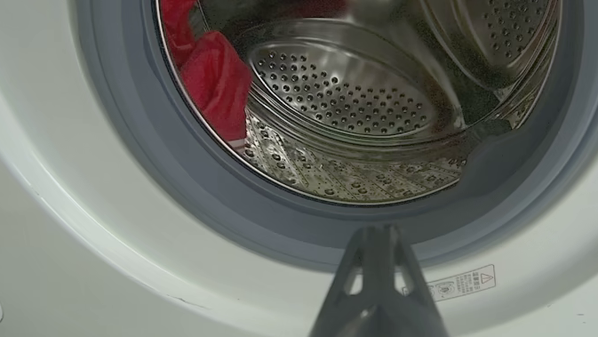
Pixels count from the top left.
Measured in 3D, the distance from the point at (139, 267) to the clothes at pixel (202, 56) is 23.9 cm.
The point at (292, 213) has a depth from the camera of 40.8 cm.
Of the point at (299, 29) and the clothes at pixel (202, 56), the more remote from the camera is the point at (299, 29).
